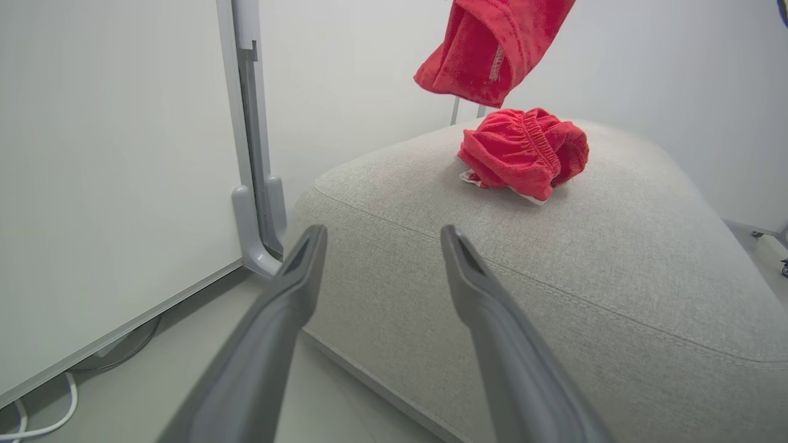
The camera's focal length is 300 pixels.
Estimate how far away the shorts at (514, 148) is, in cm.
32.9
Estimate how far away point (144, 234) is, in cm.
47.1
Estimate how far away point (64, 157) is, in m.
0.359
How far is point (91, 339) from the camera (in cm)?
44.2
